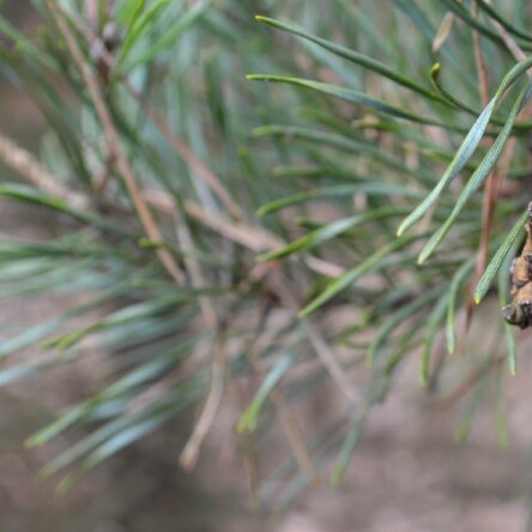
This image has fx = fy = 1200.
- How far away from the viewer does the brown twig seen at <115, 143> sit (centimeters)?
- about 22.8 cm
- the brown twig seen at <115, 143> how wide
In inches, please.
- about 0.1 in
